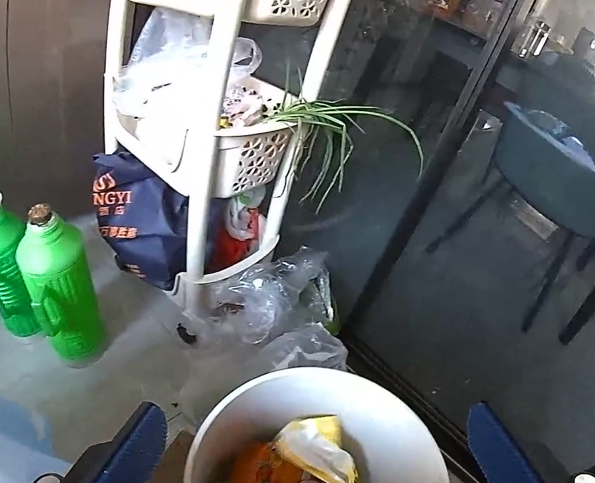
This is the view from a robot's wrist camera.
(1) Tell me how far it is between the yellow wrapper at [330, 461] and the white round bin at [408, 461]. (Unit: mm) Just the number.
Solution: 74
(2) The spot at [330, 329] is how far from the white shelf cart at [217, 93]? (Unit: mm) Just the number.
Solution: 492
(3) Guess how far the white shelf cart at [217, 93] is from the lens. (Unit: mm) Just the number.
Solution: 443
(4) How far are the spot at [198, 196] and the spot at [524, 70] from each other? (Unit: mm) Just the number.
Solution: 491
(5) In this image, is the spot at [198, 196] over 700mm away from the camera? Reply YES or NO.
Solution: NO
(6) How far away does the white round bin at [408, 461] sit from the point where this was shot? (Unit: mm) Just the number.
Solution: 267
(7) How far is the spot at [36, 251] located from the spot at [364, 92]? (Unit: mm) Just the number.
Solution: 584
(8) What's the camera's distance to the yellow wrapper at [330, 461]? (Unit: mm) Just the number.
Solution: 300
